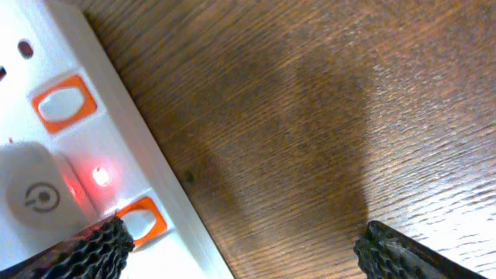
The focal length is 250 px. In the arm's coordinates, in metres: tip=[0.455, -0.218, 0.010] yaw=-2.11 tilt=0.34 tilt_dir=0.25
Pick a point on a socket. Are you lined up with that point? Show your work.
Socket: pixel (70, 147)
Where the gripper would land: (254, 211)
Offset right in the picture ~ -0.066 m
Offset up in the picture ~ 0.030 m
Picture right, in the arm's axes = (cos(yaw), sin(yaw)) = (cos(-2.11), sin(-2.11)) = (-0.513, -0.858)
Picture up, in the arm's axes = (-sin(yaw), cos(yaw)) = (0.858, -0.513)
Move = offset right * picture right + offset up * picture up = -0.066 * (-0.513, -0.858) + 0.030 * (0.858, -0.513) = (0.060, 0.041) m
New position = tip + move = (0.455, -0.218) + (0.060, 0.041) = (0.515, -0.177) m
Distance to move = sqrt(0.060**2 + 0.041**2) = 0.073 m
Lined up (within 0.02 m)? 0.073 >= 0.02, so no
